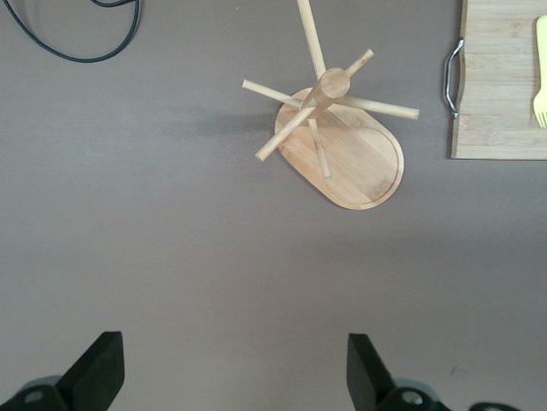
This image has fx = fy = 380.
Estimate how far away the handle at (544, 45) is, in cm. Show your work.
Real span ~ 9.9 cm
Endpoints: (544, 16), (544, 87)
Span in pixels = 87 - 16 = 71 px
Depth = focal length * real span / span in pixels = 380 * 9.9 / 71 = 53.0 cm
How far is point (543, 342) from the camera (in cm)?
63.6
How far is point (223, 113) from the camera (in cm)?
59.7
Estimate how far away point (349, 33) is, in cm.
57.8
